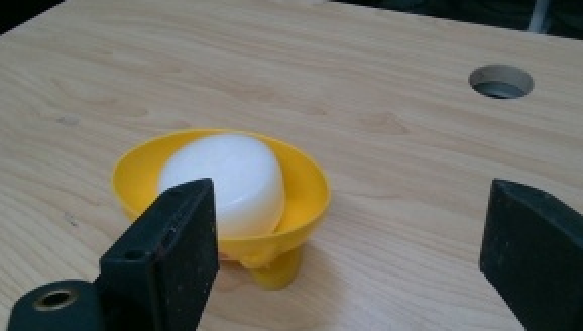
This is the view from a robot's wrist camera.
Operator: Point to the dish, then give the depth in inches. Write "none" for anything that's not in the picture.
Robot: (301, 202), 9.4 inches
Operator: What's the depth of the point at (265, 120) in this frame?
Robot: 14.1 inches
